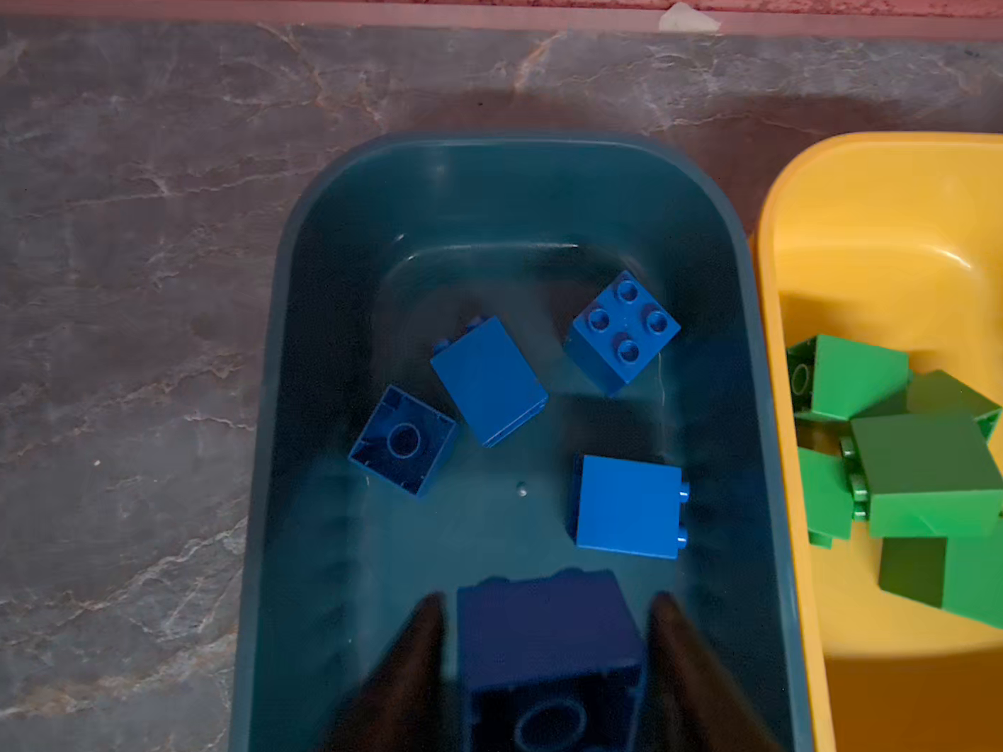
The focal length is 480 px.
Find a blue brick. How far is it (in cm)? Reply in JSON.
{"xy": [623, 326], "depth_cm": 18.9}
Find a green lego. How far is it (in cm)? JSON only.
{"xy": [963, 574], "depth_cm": 18.2}
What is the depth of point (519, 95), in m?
0.257
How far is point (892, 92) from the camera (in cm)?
26.9
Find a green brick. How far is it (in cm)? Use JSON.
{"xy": [926, 462], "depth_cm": 17.1}
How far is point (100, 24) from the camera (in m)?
0.253
